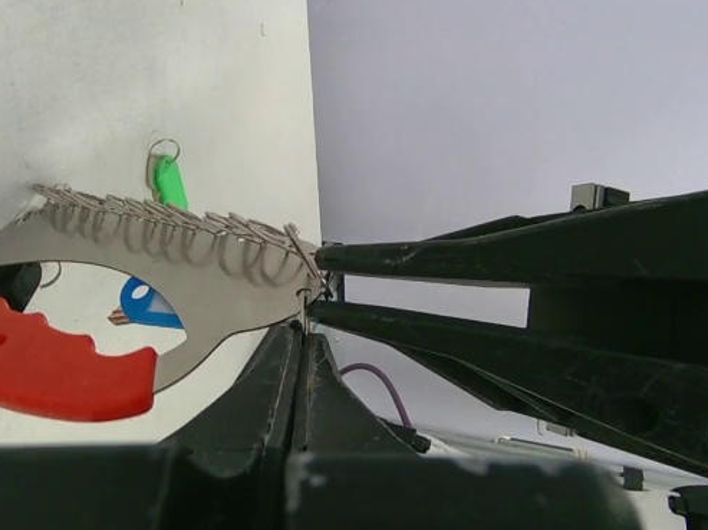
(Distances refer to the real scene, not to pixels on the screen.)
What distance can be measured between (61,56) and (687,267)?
0.250 metres

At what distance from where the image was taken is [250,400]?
0.095 m

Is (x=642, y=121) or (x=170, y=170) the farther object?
(x=642, y=121)

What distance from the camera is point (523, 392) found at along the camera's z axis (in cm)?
14.3

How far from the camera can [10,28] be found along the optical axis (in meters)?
0.215

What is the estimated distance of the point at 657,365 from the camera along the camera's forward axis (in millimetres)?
120

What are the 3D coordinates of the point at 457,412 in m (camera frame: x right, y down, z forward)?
(0.140, 0.202, 0.775)

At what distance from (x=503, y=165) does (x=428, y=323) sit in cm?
50.6

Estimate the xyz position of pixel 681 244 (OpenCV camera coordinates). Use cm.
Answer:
(6.8, -0.4, 12.0)

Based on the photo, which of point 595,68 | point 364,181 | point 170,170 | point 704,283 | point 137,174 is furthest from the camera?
point 364,181

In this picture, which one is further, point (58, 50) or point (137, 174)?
point (137, 174)

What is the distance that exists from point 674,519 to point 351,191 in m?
0.440

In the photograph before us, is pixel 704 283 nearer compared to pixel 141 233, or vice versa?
pixel 704 283

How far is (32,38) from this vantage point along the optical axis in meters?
0.225

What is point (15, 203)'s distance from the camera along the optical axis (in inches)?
8.89

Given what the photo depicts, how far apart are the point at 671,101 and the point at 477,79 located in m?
0.177

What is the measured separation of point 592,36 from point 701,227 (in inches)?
18.89

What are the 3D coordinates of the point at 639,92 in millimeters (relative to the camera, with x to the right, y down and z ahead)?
(266, -160, 541)

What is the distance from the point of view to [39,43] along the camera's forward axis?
0.230 meters

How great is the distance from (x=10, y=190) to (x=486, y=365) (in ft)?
0.659

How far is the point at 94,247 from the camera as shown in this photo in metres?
0.179

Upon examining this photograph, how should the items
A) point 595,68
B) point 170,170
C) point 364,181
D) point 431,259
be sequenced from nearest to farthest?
point 431,259 < point 170,170 < point 595,68 < point 364,181

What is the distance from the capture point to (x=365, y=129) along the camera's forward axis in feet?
2.054
